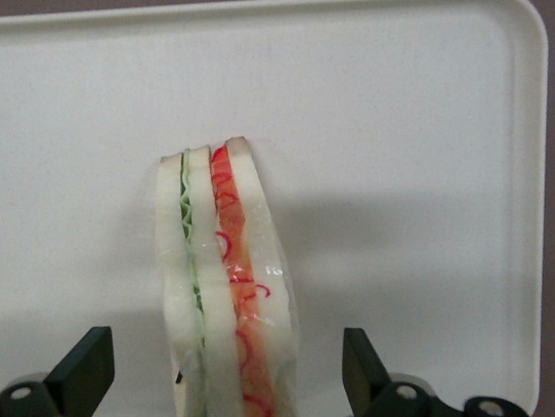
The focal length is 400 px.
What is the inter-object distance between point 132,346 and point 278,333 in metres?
0.118

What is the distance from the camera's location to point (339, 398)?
24.3 centimetres

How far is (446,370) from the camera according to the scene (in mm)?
250

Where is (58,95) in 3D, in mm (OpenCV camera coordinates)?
(-111, -57, 196)

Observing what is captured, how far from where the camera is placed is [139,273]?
0.706ft

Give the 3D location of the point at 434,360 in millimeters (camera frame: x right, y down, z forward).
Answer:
(96, 93, 247)

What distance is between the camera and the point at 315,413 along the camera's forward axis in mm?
242

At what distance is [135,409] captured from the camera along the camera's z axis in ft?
0.743

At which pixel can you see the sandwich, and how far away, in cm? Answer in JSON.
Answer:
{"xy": [224, 304], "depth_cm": 14.5}

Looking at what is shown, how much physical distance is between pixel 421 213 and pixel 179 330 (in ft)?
0.507

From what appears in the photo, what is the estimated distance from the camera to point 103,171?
20.5 centimetres

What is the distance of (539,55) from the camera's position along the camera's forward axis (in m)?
0.223

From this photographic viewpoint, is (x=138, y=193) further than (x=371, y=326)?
No

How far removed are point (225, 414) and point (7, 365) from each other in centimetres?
15.2

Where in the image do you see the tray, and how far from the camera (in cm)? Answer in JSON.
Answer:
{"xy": [422, 98], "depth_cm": 22.2}

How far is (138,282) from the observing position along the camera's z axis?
0.216 m

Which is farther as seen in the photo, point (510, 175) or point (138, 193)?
point (510, 175)

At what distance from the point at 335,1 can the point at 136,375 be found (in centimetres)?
23.1

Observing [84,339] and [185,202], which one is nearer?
[84,339]
